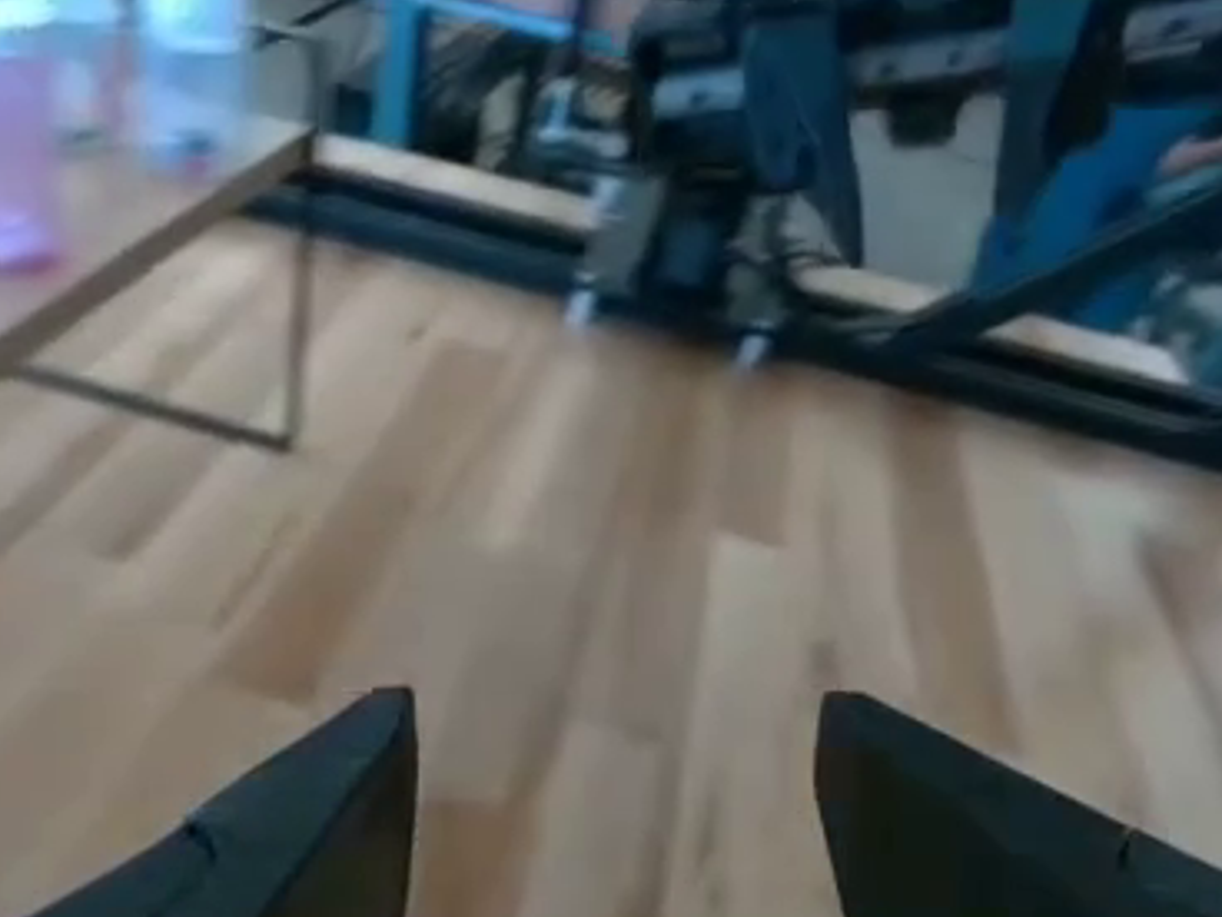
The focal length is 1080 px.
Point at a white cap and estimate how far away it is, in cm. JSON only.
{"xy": [210, 31], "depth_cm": 33.6}
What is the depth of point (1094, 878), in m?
0.07
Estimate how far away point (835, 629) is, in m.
0.46
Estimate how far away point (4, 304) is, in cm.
26.7
